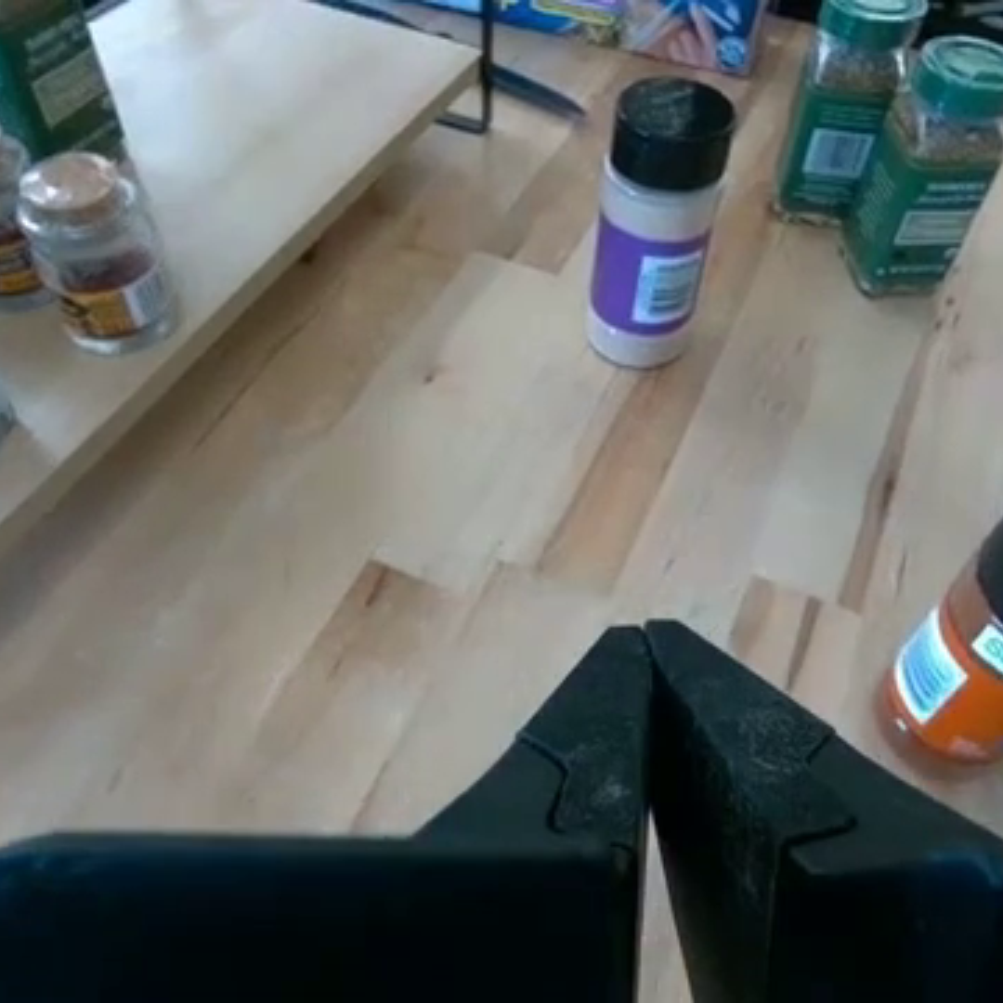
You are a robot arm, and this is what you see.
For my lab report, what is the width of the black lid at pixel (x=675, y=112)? I'd say 41 mm.
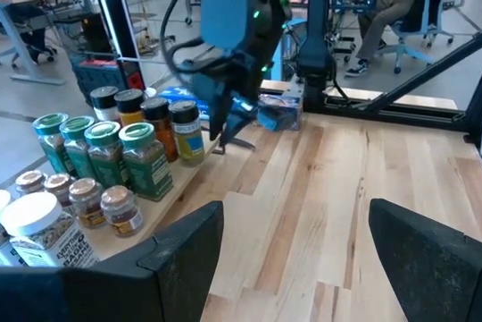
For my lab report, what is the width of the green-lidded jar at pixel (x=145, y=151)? I'd say 52 mm.
